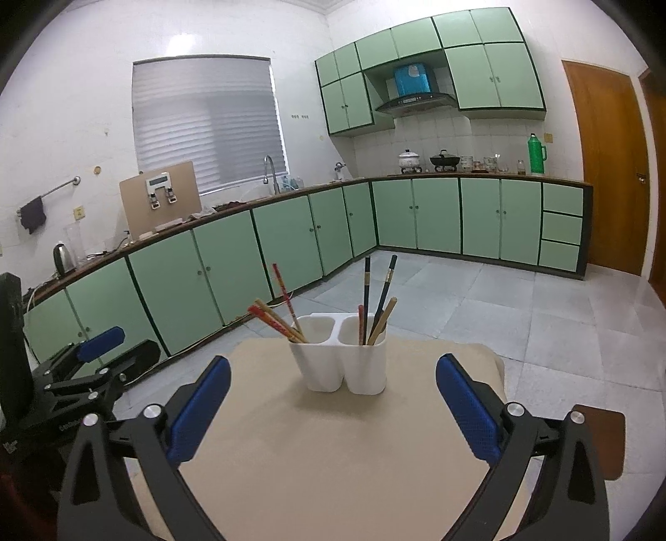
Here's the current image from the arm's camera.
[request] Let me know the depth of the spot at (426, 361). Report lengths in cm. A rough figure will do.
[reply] That's 44 cm.
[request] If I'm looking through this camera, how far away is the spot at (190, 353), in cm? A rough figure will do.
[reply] Roughly 143 cm from the viewpoint.
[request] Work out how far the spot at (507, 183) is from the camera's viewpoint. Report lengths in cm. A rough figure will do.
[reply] Depth: 154 cm.
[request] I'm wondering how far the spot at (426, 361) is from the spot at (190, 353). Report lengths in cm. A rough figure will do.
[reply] Estimated: 151 cm.
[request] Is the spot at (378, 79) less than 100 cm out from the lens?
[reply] no
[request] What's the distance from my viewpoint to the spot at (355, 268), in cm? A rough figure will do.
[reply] Estimated at 232 cm.
